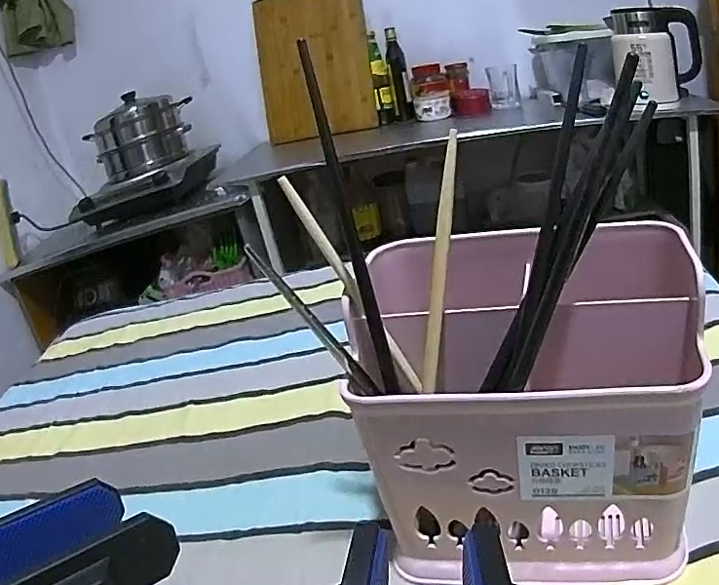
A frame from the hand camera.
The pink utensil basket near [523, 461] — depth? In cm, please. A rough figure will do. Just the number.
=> 22
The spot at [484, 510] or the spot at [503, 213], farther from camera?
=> spot at [503, 213]
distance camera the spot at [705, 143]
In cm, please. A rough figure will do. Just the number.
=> 133
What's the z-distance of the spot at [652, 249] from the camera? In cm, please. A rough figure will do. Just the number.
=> 26
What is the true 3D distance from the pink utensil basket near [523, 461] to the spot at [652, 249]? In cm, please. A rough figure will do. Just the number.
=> 12
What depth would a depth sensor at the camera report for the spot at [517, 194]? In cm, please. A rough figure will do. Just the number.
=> 159
